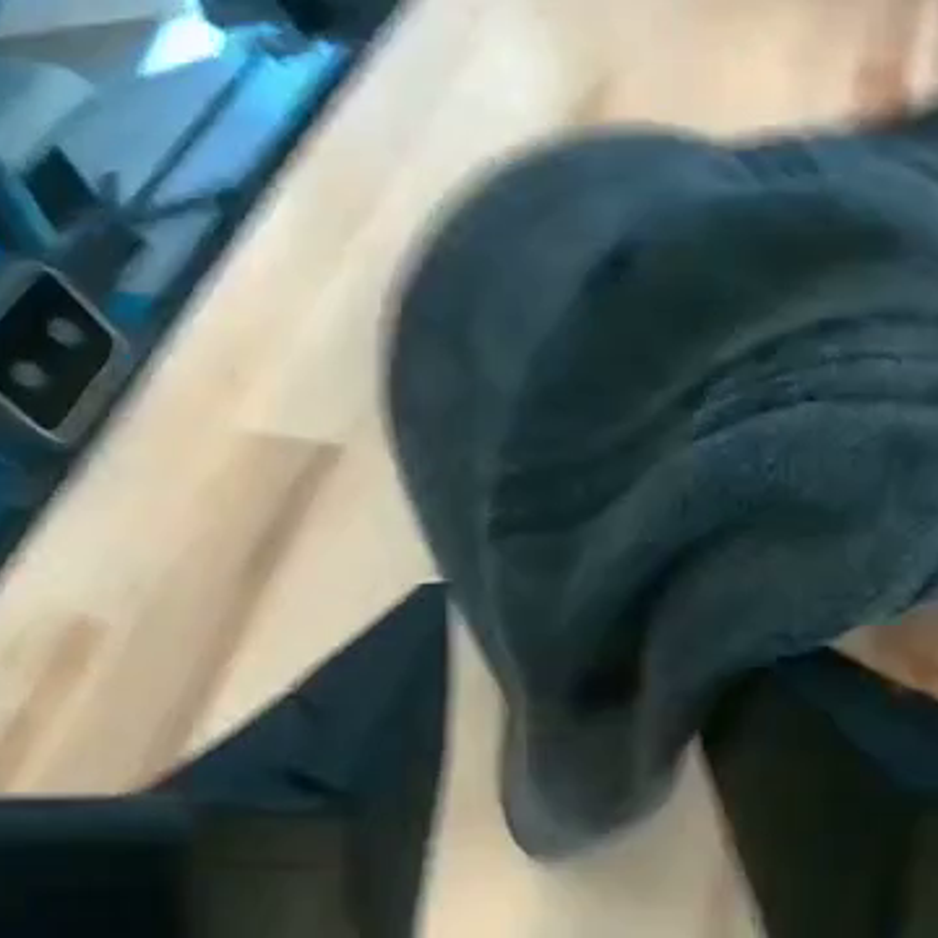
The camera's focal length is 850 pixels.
The hat lies roughly 4.3 cm from the fingertips.
